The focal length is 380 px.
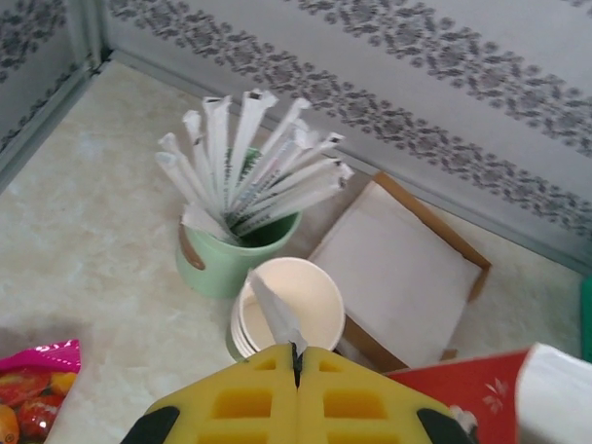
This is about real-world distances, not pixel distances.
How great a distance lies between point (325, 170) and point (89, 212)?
295mm

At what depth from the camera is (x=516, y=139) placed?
20.97 inches

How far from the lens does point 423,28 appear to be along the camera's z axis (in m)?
0.442

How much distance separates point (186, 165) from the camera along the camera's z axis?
0.291 metres

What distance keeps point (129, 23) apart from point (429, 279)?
551 millimetres

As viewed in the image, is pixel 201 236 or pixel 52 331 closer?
pixel 201 236

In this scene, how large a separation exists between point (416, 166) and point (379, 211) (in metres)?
0.140

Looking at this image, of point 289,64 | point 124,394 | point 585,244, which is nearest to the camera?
point 124,394

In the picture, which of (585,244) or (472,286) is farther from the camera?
(585,244)

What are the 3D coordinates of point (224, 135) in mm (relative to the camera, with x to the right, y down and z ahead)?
(-61, -73, 326)

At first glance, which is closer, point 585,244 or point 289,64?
point 289,64

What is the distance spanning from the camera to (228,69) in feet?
1.849

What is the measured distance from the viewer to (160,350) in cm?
40.5

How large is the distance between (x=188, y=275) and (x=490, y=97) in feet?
1.422

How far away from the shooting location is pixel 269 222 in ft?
1.232

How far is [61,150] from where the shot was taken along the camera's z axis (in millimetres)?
467

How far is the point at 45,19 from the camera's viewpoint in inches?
18.45

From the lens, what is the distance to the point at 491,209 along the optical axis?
2.157 ft

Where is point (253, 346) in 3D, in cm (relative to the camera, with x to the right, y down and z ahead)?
(-3.3, 9.6, 29.4)

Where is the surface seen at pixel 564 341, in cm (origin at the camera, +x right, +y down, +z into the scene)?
(41.9, 18.6, 58.9)

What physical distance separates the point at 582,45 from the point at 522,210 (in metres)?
0.297

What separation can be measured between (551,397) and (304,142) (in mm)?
284

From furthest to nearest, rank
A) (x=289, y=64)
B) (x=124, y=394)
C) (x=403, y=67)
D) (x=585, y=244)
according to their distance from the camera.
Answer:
(x=585, y=244), (x=289, y=64), (x=403, y=67), (x=124, y=394)
